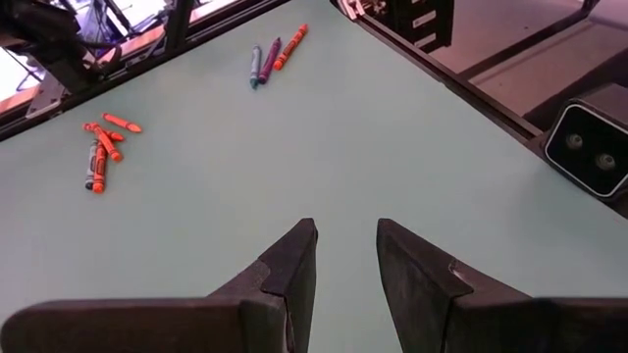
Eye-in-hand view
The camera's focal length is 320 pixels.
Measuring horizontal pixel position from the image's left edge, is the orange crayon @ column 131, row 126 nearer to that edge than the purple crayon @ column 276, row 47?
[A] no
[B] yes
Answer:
[B]
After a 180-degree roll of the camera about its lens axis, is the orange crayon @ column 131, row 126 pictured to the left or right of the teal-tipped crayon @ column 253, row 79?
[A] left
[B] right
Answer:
[B]
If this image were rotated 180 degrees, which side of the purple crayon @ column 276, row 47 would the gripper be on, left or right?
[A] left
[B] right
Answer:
[A]
